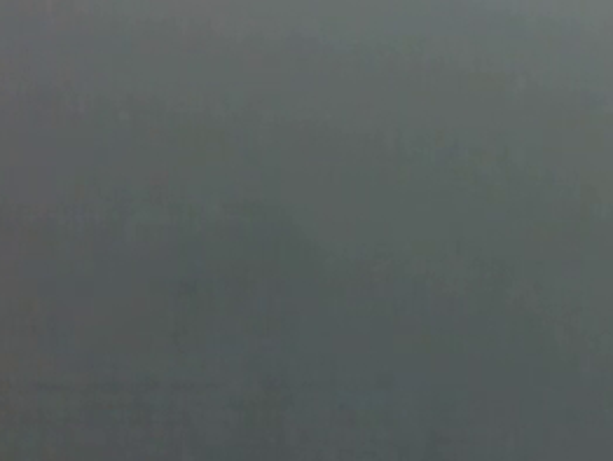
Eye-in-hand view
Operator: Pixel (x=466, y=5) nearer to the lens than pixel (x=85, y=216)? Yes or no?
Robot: No.
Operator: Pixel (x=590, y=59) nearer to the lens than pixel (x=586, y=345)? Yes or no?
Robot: No.
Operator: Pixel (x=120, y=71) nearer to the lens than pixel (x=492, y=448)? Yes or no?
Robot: No.
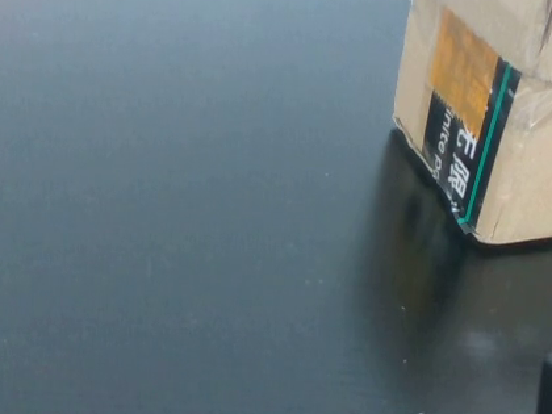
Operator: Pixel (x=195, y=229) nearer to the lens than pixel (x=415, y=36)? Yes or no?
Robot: Yes.
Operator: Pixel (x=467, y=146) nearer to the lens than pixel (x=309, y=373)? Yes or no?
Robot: No.
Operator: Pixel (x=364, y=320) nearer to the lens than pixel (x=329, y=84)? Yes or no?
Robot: Yes.
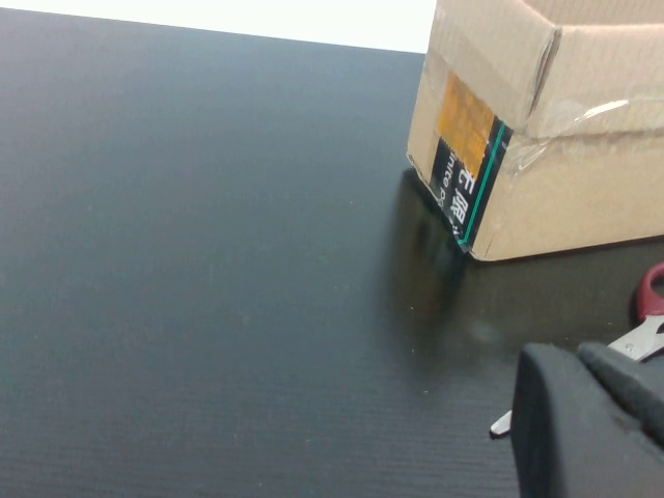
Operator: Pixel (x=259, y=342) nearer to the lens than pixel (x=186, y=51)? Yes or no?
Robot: Yes.
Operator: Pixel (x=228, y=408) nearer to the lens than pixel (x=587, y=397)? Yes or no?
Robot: No.
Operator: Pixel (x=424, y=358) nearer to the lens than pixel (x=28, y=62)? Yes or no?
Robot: Yes.
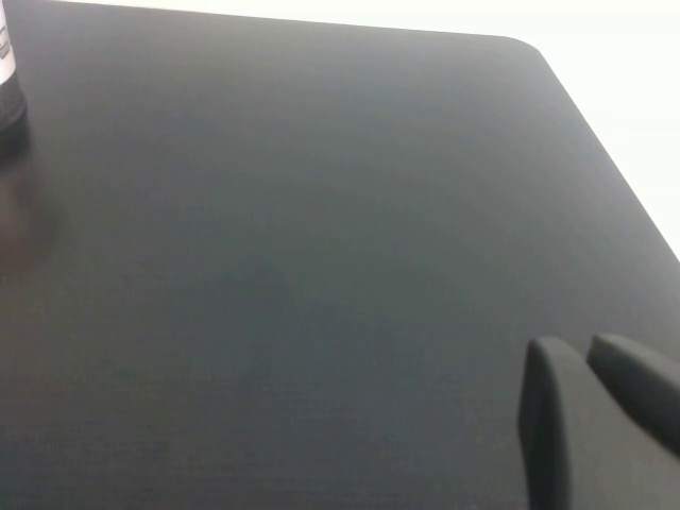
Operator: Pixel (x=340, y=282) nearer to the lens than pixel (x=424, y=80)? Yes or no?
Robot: Yes.
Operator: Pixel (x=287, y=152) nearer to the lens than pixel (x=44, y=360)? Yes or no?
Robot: No.
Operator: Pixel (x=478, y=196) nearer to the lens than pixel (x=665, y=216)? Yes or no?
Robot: Yes.
